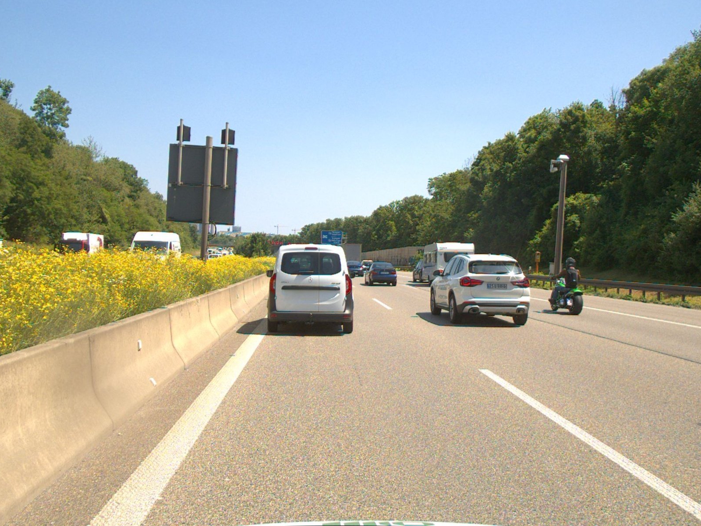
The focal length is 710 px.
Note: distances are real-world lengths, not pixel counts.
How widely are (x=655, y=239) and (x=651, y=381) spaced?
39171mm

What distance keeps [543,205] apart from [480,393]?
71.7 meters

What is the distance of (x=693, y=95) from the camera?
45.4 m

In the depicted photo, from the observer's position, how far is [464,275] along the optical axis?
1727 cm

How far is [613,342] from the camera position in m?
13.8

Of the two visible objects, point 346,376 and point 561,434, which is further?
point 346,376

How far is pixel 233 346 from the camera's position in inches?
487

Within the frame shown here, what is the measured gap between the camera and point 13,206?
7312 centimetres

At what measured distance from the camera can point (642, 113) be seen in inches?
2222

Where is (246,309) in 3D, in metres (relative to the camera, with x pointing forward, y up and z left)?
(18.38, -1.16, 2.73)

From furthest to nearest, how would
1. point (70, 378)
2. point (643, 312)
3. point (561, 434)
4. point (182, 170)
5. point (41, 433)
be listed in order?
point (643, 312) → point (182, 170) → point (561, 434) → point (70, 378) → point (41, 433)

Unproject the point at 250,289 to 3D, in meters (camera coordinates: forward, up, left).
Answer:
(22.11, -0.77, 3.13)

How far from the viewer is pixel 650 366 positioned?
35.0 feet

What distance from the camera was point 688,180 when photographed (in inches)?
1748

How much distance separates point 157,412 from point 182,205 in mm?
12575

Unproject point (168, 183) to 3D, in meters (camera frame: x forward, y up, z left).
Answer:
(18.89, 2.05, 4.87)

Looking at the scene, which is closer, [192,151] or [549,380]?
[549,380]

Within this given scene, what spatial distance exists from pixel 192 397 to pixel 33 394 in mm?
3120

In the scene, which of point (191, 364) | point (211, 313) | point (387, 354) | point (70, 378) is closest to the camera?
point (70, 378)

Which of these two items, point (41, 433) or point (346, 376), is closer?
point (41, 433)

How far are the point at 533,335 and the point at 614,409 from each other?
293 inches

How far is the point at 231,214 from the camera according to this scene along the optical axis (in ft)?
62.5

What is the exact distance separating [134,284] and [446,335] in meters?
7.30
